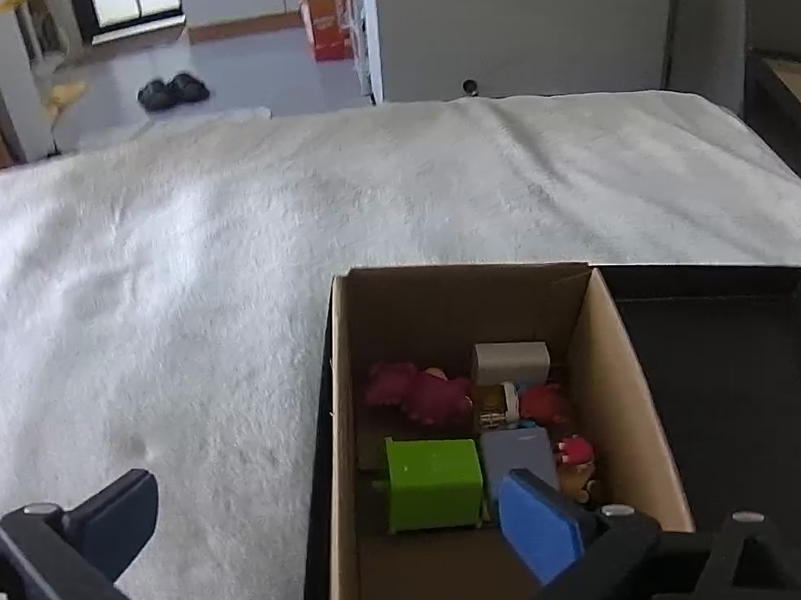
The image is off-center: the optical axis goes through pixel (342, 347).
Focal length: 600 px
Prompt: Provide the 3D position vector of the dark pink plush toy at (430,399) in the camera's frame, axes x right, y down, z forward, in meters.
Response: (0.055, 0.037, 0.316)

